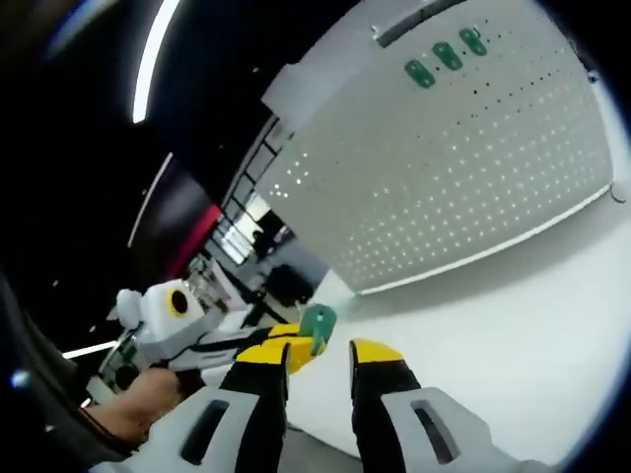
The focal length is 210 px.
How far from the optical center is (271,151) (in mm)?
3845

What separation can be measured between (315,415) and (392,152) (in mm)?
472

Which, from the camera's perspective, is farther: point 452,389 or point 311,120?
point 311,120

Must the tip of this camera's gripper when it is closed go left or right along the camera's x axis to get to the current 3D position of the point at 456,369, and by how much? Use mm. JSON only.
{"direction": "right", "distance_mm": 174}

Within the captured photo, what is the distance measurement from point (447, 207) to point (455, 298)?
6.05 inches

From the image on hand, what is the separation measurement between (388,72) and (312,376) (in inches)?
22.52

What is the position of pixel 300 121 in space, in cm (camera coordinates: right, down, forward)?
(-26.9, -171.5, 257.4)

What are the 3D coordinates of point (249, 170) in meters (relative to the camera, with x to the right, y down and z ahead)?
(-1.577, -1.654, 4.371)

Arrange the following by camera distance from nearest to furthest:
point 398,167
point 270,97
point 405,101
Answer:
point 405,101 < point 398,167 < point 270,97

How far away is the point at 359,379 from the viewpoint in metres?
0.07

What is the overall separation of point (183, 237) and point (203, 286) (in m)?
4.17

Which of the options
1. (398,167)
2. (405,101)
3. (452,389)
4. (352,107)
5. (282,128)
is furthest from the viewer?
(282,128)

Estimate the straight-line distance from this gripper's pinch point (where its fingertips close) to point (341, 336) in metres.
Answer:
0.36

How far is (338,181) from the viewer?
13.78 inches

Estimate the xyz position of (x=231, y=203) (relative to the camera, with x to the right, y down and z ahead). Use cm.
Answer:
(-231.9, -105.9, 509.7)

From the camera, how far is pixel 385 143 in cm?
27.1

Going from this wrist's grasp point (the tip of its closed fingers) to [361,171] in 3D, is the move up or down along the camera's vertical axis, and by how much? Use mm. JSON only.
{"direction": "up", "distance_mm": 171}

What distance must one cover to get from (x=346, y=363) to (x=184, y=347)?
1.049ft

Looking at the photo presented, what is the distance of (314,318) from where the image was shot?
0.476 ft

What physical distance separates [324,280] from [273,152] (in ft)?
12.36

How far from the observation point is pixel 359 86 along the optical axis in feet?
0.75

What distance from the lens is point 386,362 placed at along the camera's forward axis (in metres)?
0.08

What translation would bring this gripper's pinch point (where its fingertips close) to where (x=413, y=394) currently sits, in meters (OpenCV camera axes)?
(0.022, -0.002, -0.074)

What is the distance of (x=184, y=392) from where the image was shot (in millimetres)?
128

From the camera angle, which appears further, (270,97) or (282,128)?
(282,128)

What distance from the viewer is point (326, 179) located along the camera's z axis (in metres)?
0.36
